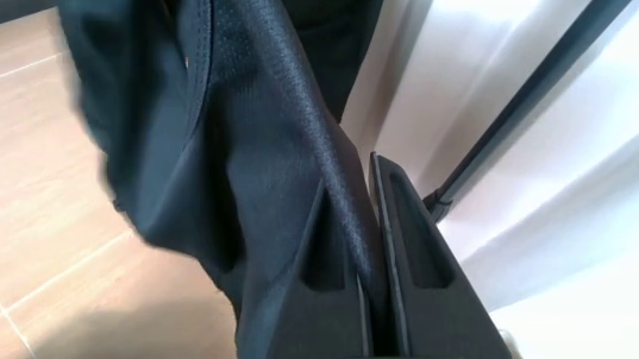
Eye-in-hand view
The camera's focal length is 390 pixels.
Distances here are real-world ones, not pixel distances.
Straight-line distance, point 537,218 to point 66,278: 46.5 inches.
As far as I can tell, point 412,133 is 26.6 inches from the camera.
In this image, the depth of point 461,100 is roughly 21.9 inches.
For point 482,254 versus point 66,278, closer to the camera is point 482,254.
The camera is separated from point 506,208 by 25.5 inches.
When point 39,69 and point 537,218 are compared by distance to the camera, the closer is point 537,218.
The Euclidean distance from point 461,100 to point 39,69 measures 61.1 inches.
